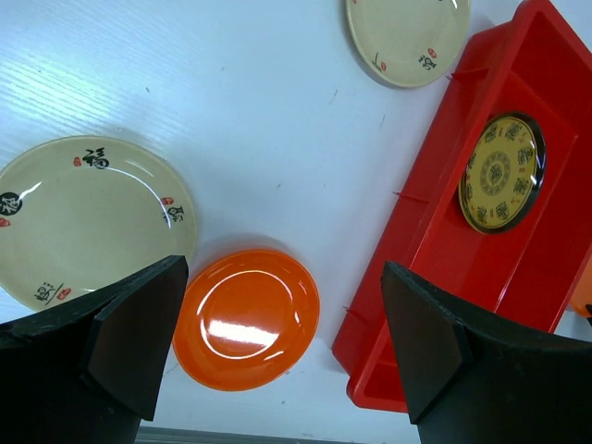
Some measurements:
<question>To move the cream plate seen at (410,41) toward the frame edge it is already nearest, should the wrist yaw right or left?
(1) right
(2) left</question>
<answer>2</answer>
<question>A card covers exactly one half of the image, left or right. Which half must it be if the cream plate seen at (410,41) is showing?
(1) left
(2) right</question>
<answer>1</answer>
